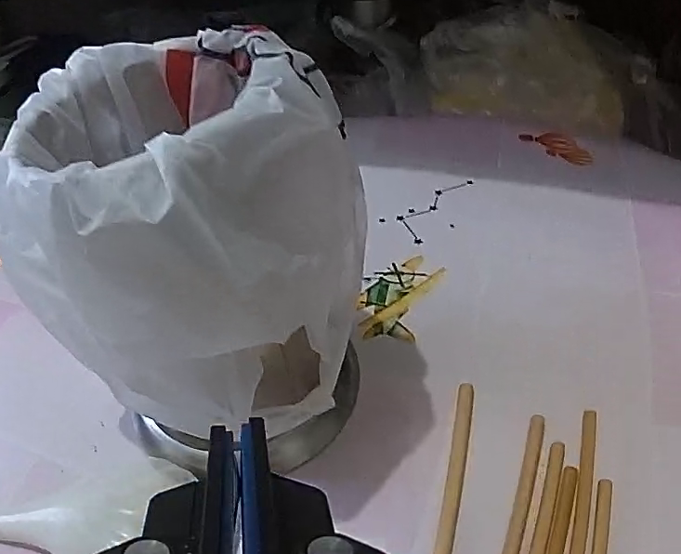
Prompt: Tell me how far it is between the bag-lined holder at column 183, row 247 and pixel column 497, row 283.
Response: 22.4 cm

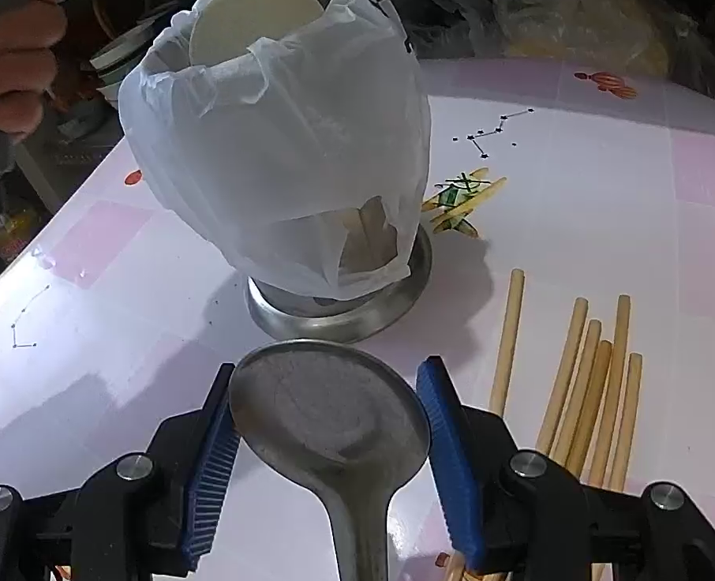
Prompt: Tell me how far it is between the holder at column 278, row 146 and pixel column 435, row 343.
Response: 14.1 cm

